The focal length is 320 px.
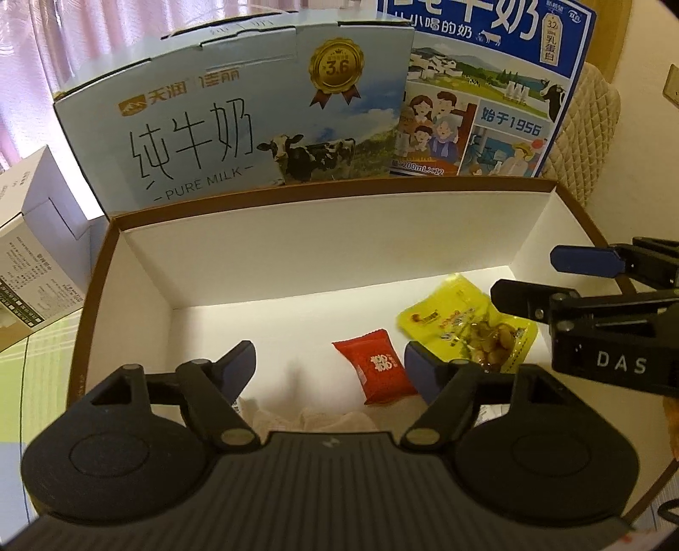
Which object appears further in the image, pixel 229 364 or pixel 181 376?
pixel 229 364

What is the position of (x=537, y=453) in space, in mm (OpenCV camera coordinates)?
(43, 38, 47)

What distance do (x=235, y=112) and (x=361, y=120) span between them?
0.363 feet

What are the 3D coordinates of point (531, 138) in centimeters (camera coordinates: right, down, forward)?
(23.2, -15.2, 28.9)

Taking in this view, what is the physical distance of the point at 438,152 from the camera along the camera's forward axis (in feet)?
1.123

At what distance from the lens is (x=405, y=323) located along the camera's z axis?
25.1cm

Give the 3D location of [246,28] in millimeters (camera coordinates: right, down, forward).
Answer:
(-57, -163, 162)

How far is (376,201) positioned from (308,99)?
0.321 feet

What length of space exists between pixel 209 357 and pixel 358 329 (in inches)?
4.92

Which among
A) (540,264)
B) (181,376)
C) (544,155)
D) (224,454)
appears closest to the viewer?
(224,454)

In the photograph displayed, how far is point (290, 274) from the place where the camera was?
0.807 feet

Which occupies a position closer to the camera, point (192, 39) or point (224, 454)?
point (224, 454)

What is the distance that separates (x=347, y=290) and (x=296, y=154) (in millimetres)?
125

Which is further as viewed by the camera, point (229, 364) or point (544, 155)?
point (544, 155)

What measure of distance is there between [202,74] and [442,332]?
258 mm

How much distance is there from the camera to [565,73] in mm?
212

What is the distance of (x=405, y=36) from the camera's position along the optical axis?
0.200 m

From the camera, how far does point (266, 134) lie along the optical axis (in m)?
0.222

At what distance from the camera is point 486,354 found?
22.2 cm

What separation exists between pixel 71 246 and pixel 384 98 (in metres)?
0.339

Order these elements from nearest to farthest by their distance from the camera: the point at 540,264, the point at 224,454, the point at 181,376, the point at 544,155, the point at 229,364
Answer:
the point at 224,454 < the point at 181,376 < the point at 229,364 < the point at 540,264 < the point at 544,155

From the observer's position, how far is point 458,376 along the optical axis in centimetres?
8.9

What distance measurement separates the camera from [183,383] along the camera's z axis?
0.269 ft
